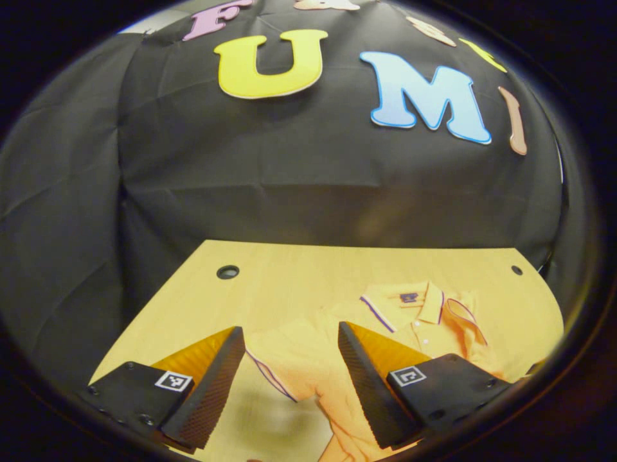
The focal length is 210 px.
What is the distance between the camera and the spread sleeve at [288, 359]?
Roughly 24.2 centimeters.
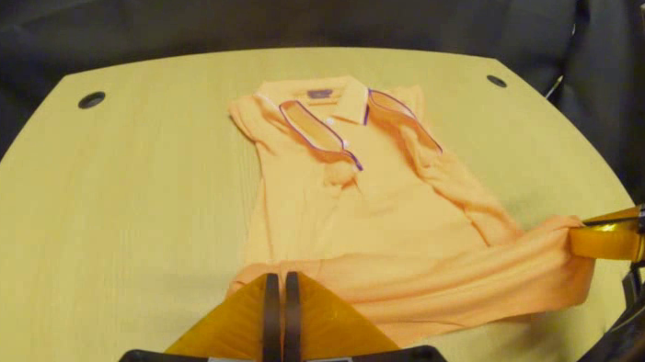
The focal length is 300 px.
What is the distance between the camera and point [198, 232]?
Roughly 26.4 centimeters.
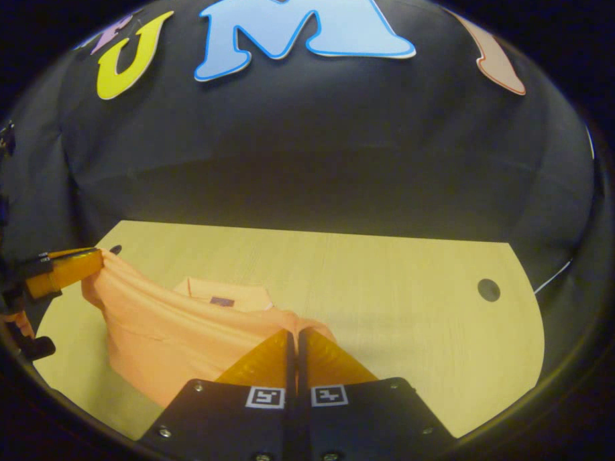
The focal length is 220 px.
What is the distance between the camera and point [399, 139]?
Roughly 27.6 centimeters.
